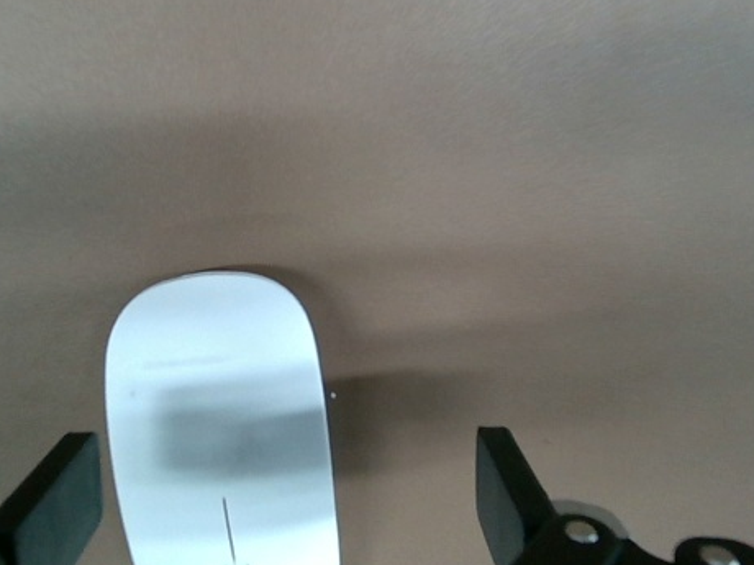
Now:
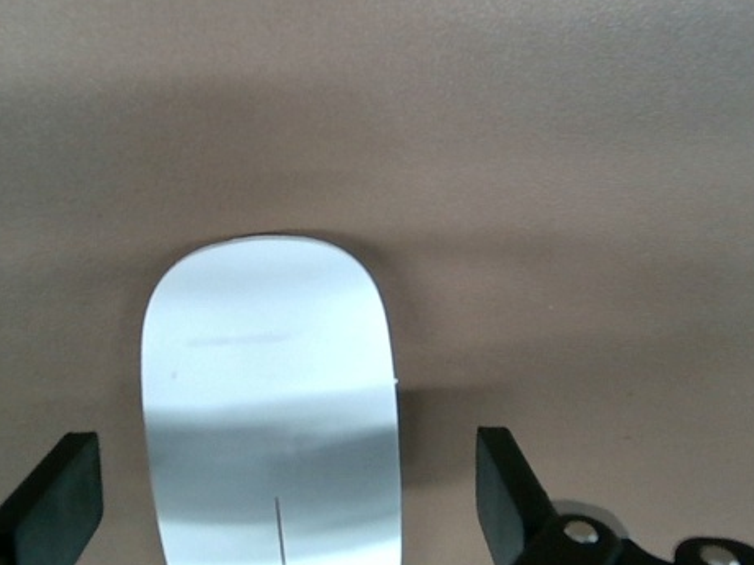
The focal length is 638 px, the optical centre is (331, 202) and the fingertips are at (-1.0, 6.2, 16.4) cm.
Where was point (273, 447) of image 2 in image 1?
[218, 453]
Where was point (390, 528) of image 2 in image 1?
[327, 521]
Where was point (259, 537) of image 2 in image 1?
[212, 536]
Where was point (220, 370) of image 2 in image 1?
[172, 387]
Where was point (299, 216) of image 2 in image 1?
[240, 252]
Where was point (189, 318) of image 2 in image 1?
[145, 345]
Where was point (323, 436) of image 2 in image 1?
[260, 438]
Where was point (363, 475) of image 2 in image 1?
[299, 475]
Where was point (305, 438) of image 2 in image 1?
[244, 441]
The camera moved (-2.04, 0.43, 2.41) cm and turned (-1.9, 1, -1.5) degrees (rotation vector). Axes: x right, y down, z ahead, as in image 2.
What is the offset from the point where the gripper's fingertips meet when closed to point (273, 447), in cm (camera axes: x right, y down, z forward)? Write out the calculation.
Same point in image 1: (218, 453)
Lens distortion: small
With the camera's turn undone = (218, 453) rotated by (1.9, -1, 1.5) degrees = (202, 427)
Shift in x = 202 - 273 = -71 px
Pixels from centre = 202 - 331 = -129 px
Depth = (focal length * move right - pixels from centre * move ahead) / shift = (638 * (-2.04) - (-129) * 2.41) / (-71) = (-1301.52 - (-310.89)) / (-71) = -990.63 / (-71) = 14.0 cm
Right of the camera = (x - centre x) * depth / focal length = (273 - 331) * 14.0 / 638 = -1.3 cm
Down from the camera = (y - centre y) * depth / focal length = (447 - 202) * 14.0 / 638 = 5.4 cm
From the fingertips = (right, down, depth) - fingertips = (-1.3, 5.4, 14.0) - (-1.0, 6.2, 16.4) = (-0.3, -0.8, -2.4) cm
Between the fingers? maybe
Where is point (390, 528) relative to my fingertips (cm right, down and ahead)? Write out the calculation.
Same point in image 1: (327, 521)
Lens distortion: small
With the camera's turn undone = (327, 521) rotated by (1.9, -1, 1.5) degrees = (308, 495)
Shift in x = 308 - 390 = -82 px
Pixels from centre = 308 - 331 = -23 px
Depth = (focal length * move right - pixels from centre * move ahead) / shift = (638 * (-2.04) - (-23) * 2.41) / (-82) = (-1301.52 - (-55.43)) / (-82) = -1246.09 / (-82) = 15.2 cm
Right of the camera = (x - centre x) * depth / focal length = (390 - 331) * 15.2 / 638 = 1.4 cm
Down from the camera = (y - centre y) * depth / focal length = (528 - 202) * 15.2 / 638 = 7.8 cm
From the fingertips = (right, down, depth) - fingertips = (1.4, 7.8, 15.2) - (-1.0, 6.2, 16.4) = (2.4, 1.6, -1.2) cm
Between the fingers? maybe
